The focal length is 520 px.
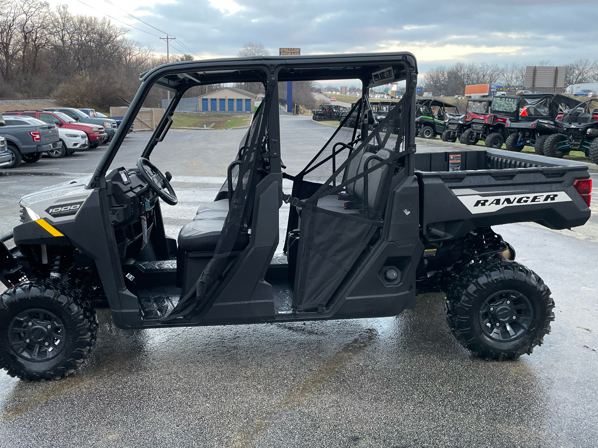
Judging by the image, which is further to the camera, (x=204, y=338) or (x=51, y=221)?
(x=204, y=338)

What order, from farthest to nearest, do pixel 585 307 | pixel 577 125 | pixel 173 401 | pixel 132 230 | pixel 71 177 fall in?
pixel 577 125 → pixel 71 177 → pixel 585 307 → pixel 132 230 → pixel 173 401

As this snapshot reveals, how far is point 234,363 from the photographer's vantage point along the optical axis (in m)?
3.90

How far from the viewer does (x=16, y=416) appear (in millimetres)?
3209

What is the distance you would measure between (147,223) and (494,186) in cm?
276

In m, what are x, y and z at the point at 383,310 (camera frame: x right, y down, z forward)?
(0.60, 0.61, 3.71)

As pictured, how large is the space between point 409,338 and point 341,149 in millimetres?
1695

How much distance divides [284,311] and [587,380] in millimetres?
2135

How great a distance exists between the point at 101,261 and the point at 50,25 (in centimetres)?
6610

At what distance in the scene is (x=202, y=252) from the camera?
3.70m

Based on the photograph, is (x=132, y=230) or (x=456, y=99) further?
(x=456, y=99)

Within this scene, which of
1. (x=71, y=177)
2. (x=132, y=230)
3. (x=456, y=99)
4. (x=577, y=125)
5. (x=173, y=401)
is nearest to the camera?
(x=173, y=401)

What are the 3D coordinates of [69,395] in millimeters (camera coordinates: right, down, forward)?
(-1510, 1127, 3426)

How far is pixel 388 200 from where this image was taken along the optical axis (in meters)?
3.59

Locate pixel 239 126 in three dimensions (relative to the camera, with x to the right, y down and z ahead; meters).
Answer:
(-4.77, -7.87, 42.15)

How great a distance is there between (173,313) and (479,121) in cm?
1995

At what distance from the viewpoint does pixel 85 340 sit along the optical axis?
354cm

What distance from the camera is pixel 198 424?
10.3 feet

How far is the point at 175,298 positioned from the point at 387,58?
7.69 ft

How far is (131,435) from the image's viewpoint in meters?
3.03

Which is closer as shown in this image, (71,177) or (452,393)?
(452,393)

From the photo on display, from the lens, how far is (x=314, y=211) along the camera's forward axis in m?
3.59

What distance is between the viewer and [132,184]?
396 cm
